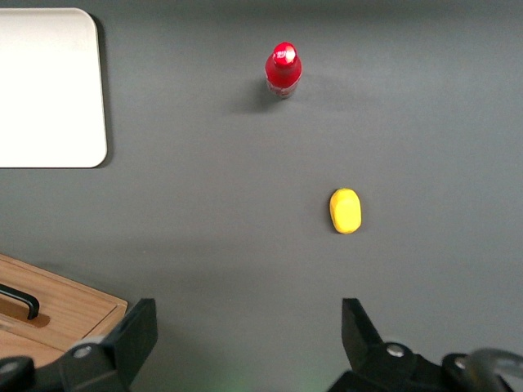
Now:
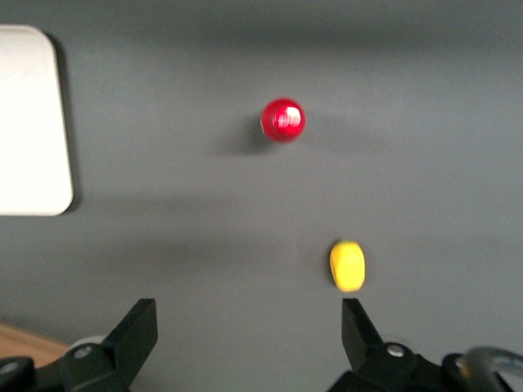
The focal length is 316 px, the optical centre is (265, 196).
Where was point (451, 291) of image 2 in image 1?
[443, 238]
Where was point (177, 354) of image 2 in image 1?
[193, 298]
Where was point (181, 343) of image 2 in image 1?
[196, 287]
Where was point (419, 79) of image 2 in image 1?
[403, 43]
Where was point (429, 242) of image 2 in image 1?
[420, 191]
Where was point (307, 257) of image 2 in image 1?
[309, 205]
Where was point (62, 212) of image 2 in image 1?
[97, 166]
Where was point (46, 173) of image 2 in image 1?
[85, 131]
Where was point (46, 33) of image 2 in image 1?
[90, 13]
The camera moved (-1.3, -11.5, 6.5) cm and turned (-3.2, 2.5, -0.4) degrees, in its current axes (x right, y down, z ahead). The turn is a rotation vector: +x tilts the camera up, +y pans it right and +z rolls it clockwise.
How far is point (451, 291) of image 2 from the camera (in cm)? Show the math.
Same point in image 1: (443, 238)
Lens distortion: small
Corrected for the turn = (443, 238) rotated by (3.2, -2.5, 0.4) degrees = (424, 221)
Disparity in y = 221 - 291 = -70 px
Pixels from centre = 221 - 196 = 25 px
Depth = (focal length · move down - pixels from centre · move ahead) / disparity = (316 · (-11.5) - 25 · 6.5) / (-70) = (-3634 - 162.5) / (-70) = -3796.5 / (-70) = 54.2 cm
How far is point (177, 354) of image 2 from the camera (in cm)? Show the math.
Same point in image 1: (193, 298)
Lens distortion: small
Corrected for the turn = (193, 298) rotated by (3.2, -2.5, 0.4) degrees = (179, 279)
Disparity in y = 279 - 354 = -75 px
Pixels from centre = 279 - 196 = 83 px
Depth = (focal length · move down - pixels from centre · move ahead) / disparity = (316 · (-11.5) - 83 · 6.5) / (-75) = (-3634 - 539.5) / (-75) = -4173.5 / (-75) = 55.6 cm
